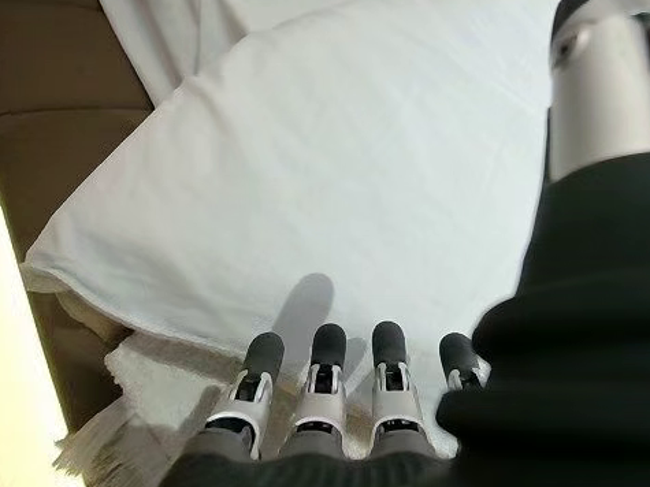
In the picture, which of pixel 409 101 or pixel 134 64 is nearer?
pixel 409 101

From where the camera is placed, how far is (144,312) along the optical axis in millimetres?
207

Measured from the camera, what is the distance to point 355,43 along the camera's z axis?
0.841ft

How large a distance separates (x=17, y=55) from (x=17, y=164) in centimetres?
15.4

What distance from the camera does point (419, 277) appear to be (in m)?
0.186

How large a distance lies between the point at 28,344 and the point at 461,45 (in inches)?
20.26

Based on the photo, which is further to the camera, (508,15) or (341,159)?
(508,15)

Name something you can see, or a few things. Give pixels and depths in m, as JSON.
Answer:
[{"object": "textured white blanket", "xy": [155, 405], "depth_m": 0.256}]

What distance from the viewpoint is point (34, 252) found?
0.739 ft

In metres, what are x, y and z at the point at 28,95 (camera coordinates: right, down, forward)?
(-0.296, -0.149, 0.433)

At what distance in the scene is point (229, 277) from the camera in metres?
0.196

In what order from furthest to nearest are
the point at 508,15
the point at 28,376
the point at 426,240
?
the point at 28,376
the point at 508,15
the point at 426,240

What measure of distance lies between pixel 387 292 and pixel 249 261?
6.5 cm

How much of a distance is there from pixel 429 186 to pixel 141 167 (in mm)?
149

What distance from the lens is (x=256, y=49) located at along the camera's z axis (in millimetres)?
248

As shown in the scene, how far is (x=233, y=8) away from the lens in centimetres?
39.9

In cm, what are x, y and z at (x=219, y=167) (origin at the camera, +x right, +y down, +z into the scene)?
(-5.3, -3.9, 21.4)

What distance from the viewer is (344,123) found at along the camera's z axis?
0.222 m
